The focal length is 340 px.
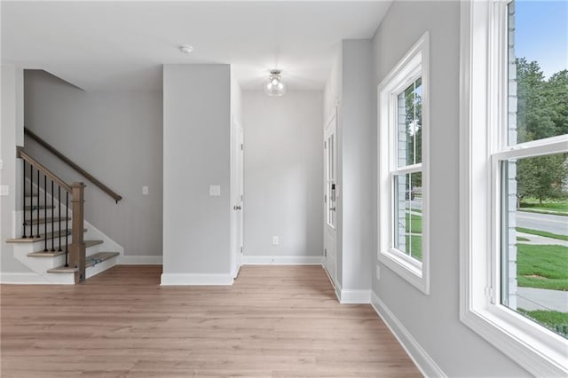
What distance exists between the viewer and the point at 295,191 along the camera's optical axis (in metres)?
5.26

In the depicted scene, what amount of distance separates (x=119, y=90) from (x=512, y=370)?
559 cm

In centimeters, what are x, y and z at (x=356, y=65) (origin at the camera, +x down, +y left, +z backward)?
(-125, -73, -347)

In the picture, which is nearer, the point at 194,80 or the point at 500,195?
the point at 500,195

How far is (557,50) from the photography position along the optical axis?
126 cm

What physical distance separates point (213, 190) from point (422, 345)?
9.20ft

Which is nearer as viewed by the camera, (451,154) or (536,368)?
(536,368)

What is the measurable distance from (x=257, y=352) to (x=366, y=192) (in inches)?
71.8

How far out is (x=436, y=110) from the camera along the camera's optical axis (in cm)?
197

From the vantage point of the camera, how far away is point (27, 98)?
5238mm

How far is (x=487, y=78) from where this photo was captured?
62.1 inches

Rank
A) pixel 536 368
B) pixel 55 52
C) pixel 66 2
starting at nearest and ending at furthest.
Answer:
pixel 536 368
pixel 66 2
pixel 55 52

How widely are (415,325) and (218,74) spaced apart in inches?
134

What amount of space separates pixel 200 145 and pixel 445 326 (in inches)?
127

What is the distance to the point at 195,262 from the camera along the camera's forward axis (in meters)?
4.12

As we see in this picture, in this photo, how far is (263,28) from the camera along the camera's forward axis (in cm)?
319

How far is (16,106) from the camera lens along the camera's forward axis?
427cm

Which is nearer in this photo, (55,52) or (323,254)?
(55,52)

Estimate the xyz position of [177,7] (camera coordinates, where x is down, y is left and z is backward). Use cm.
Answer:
(-149, 88, -282)

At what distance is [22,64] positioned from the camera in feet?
13.5

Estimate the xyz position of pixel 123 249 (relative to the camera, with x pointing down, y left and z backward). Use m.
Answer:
(0.93, 2.46, -5.27)

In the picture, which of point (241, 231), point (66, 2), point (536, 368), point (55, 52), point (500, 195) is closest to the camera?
point (536, 368)

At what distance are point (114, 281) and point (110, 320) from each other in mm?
1399
